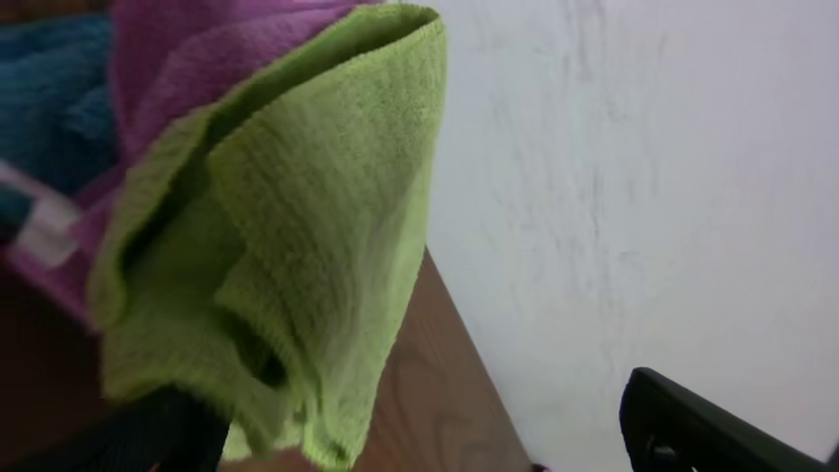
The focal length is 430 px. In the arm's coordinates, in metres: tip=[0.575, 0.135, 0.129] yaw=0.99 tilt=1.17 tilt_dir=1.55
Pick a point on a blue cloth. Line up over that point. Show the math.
Blue cloth: at (57, 116)
Going straight down, the gripper lands at: (94, 334)
Error right in the picture ≈ -0.020 m
Error up in the picture ≈ 0.073 m
Picture right, in the arm's axes = (cos(yaw), sin(yaw)) = (cos(0.99), sin(0.99)) = (0.549, 0.836)
Picture up, in the arm's axes = (-sin(yaw), cos(yaw)) = (-0.836, 0.549)
Move = error right × picture right + error up × picture up = -0.020 × (0.549, 0.836) + 0.073 × (-0.836, 0.549) = (-0.072, 0.023) m
New position = tip + move = (0.575, 0.135) + (-0.072, 0.023) = (0.503, 0.158) m
Length of the move = √((-0.072)² + 0.023²) = 0.076 m
Lined up to begin with (within 0.02 m)? 0.076 ≥ 0.02, so no
